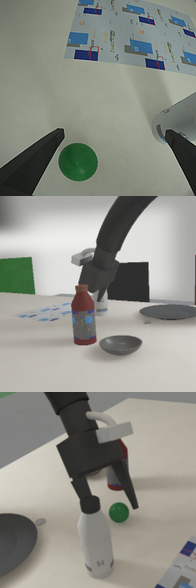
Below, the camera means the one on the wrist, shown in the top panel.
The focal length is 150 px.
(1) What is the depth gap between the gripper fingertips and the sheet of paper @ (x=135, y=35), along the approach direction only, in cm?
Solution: 14.0
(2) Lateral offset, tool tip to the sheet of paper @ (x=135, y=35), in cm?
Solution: 3.9 to the right
